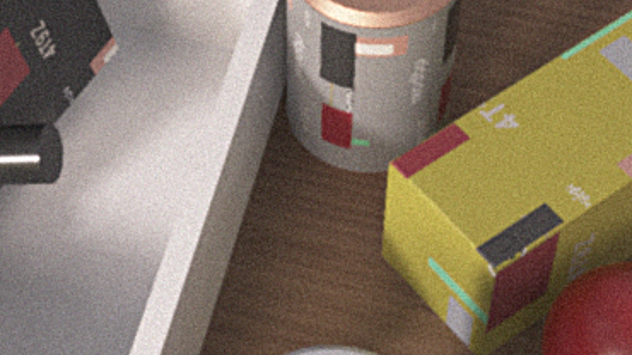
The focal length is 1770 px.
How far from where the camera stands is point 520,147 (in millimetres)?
730

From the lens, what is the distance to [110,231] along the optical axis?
0.785m

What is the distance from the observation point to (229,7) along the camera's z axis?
2.698 ft

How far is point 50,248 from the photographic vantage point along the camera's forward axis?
0.779 meters

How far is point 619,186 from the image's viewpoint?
2.362 ft

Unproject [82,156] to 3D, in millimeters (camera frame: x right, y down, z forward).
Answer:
(-107, -10, 808)

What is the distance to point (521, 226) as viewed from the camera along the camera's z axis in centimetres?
70.8

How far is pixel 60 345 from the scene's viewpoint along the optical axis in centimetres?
75.1

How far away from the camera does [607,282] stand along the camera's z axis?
70.3 cm

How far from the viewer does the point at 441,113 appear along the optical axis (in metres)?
0.797
